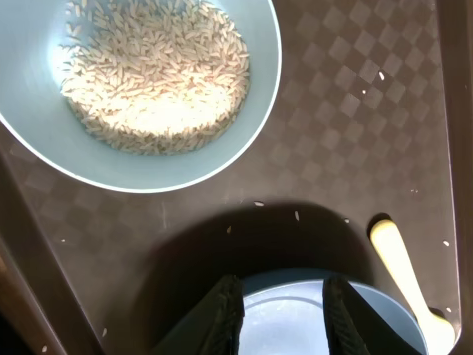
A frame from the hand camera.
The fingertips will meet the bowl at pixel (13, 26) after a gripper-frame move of 11 centimeters left, 7 centimeters up and 8 centimeters forward.
